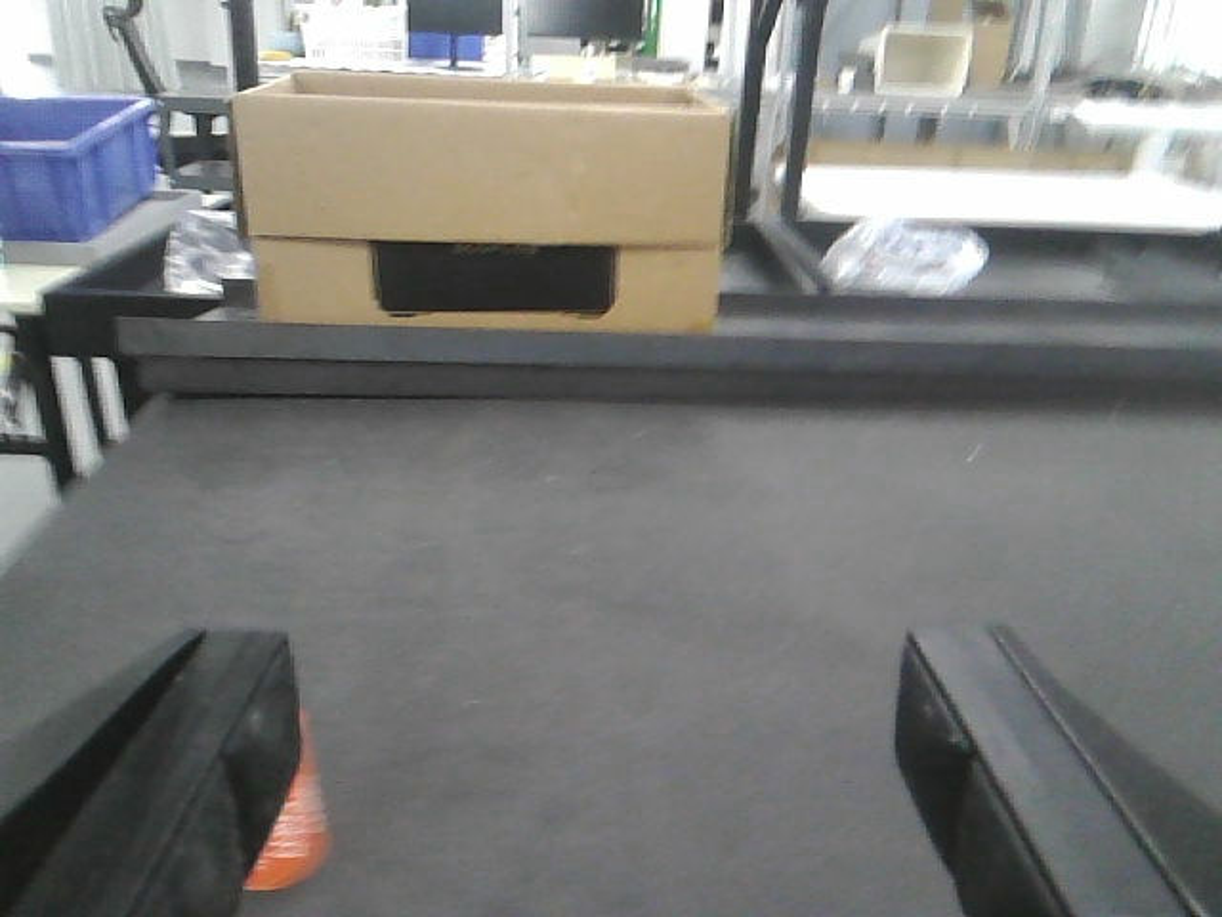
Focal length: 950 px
Q: Which object, the blue bin @ (75, 161) or the cardboard box @ (482, 197), has more distance to the camera? Answer in a sentence.
A: I'd go with the blue bin.
Q: Does the cardboard box @ (482, 197) fit in 100 cm of space side to side?
A: Yep.
Q: Roughly how far is the cardboard box @ (482, 197) from the blue bin @ (75, 161) in the actual scene in centimetres? Tell me briefly.
A: Roughly 86.4 cm.
